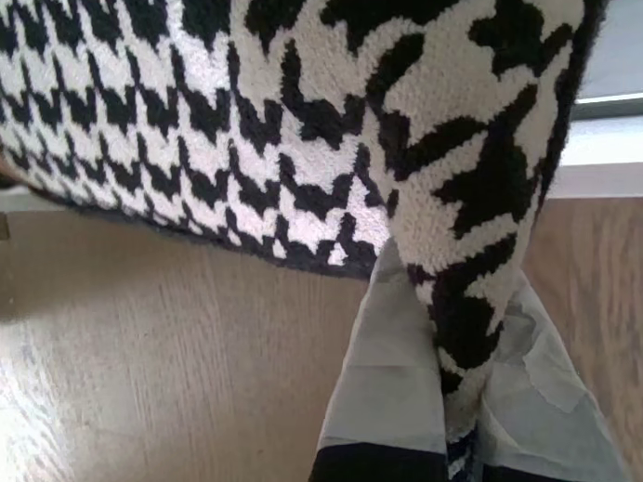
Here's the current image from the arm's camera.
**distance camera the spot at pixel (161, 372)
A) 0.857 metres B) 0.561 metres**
B)

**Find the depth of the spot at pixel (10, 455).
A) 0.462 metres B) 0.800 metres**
B)

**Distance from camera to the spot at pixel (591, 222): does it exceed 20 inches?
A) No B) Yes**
A)

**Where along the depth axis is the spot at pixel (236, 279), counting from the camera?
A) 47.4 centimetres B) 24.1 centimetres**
A)

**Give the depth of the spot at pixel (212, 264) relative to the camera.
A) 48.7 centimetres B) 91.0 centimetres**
A)

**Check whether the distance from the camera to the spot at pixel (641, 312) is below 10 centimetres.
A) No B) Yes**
A)

